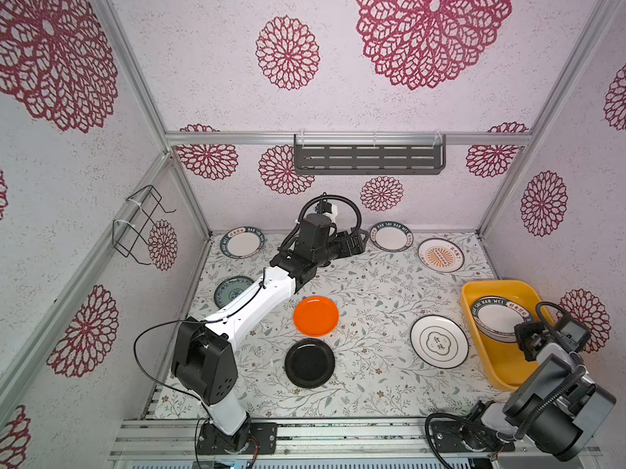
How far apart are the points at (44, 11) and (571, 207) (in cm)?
132.8
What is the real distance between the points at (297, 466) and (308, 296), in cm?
49.8
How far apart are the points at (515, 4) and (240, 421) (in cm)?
118.7
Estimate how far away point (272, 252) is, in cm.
118.0
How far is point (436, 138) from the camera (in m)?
0.94
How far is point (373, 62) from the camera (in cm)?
80.4
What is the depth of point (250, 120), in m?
0.92
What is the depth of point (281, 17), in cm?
72.9
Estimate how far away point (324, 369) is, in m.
0.86
